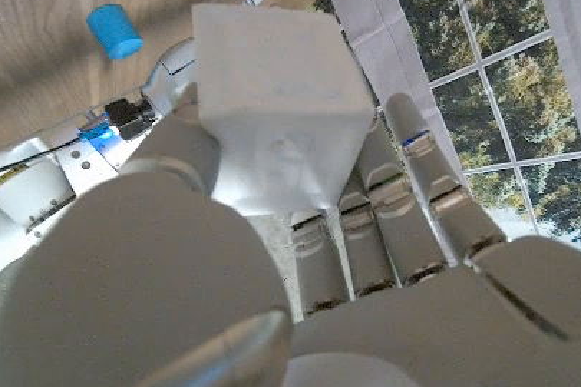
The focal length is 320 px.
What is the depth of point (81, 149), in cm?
31.8
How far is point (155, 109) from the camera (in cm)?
36.0
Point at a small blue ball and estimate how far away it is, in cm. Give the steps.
Pixel: (114, 30)
Endpoints: (98, 40), (130, 21)
Size in the image = sqrt((130 - 98)**2 + (40 - 21)**2) = 37 px
Real size ~ 3.8 cm
Depth = focal length * real size / size in the image = 320 * 3.8 / 37 = 32.9 cm
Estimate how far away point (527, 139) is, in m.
0.601
